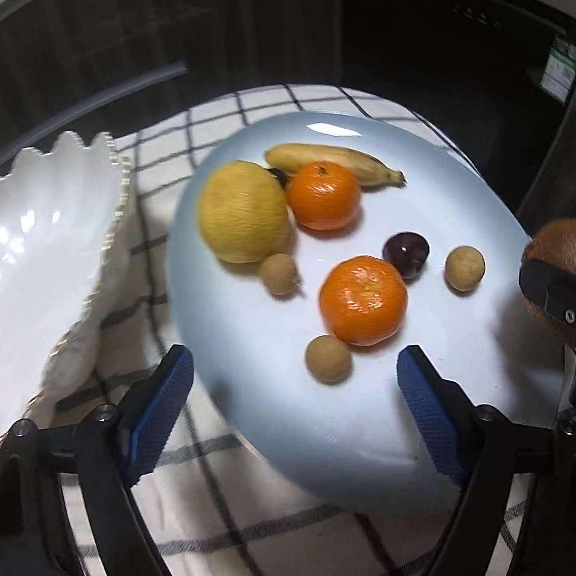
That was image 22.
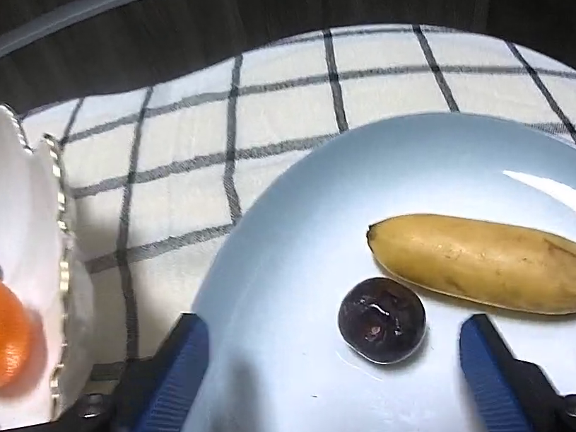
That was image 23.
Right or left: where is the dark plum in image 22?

right

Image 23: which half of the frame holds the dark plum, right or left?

right

